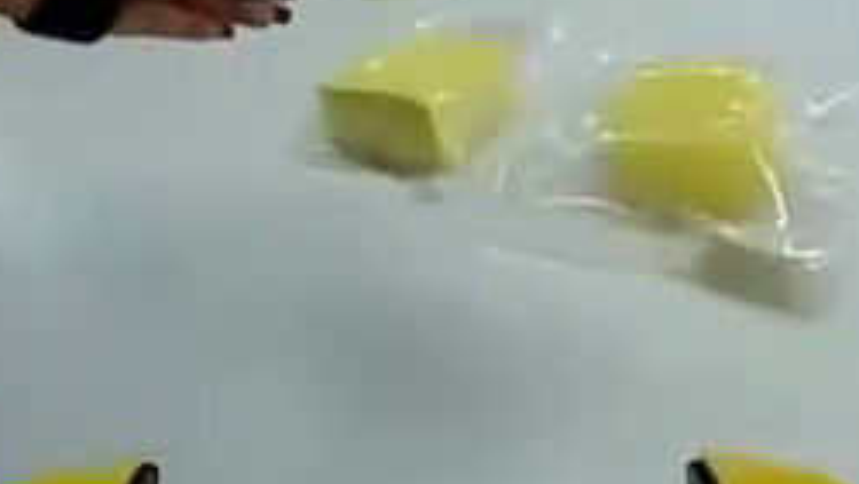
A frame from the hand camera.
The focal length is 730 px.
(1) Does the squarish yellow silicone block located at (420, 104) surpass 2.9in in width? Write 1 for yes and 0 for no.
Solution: 1
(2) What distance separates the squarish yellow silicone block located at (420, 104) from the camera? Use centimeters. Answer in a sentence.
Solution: From the viewpoint of this photo, the squarish yellow silicone block located at (420, 104) is 35.8cm away.
